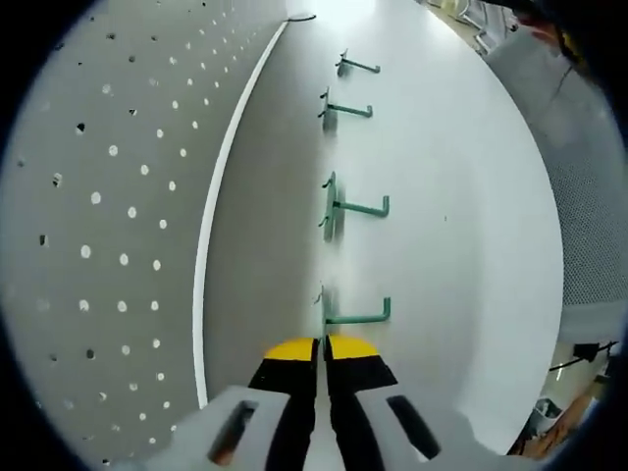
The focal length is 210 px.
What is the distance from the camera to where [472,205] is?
12.5cm

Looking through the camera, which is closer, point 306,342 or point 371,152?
point 306,342

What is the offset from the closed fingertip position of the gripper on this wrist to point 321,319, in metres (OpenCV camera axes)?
(0.005, 0.001, 0.003)

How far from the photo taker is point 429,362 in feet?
0.362

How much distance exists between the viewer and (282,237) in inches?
5.61

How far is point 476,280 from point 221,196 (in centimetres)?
20.9

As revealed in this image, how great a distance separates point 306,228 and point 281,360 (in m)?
0.089

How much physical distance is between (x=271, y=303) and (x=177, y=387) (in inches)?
4.09

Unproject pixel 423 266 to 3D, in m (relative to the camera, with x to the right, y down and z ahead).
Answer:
(0.070, 0.017, 0.124)

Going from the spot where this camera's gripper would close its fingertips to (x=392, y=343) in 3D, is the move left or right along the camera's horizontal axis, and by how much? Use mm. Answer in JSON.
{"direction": "right", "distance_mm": 52}

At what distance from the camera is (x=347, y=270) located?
13.2 cm

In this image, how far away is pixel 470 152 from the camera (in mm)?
133

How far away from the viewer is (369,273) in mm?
129

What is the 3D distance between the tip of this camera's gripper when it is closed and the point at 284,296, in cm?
2.5

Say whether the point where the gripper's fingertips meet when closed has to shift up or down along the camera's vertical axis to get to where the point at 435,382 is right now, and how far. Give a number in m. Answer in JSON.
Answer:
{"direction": "down", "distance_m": 0.052}

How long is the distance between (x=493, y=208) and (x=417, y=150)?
0.261ft

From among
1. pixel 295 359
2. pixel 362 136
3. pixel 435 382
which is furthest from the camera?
pixel 362 136

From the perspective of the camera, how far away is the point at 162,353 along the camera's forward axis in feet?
0.304

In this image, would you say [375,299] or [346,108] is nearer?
[375,299]

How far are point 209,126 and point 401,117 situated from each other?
0.536 feet

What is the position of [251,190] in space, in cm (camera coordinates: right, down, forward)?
(-5.1, -3.8, 15.4)

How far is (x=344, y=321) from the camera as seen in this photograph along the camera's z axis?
0.124 meters

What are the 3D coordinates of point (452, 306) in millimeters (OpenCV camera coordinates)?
(93, 46, 115)

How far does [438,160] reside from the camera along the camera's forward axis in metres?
0.136

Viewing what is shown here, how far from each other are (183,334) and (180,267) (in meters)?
0.050

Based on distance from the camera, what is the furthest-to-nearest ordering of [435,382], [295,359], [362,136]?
[362,136] → [435,382] → [295,359]
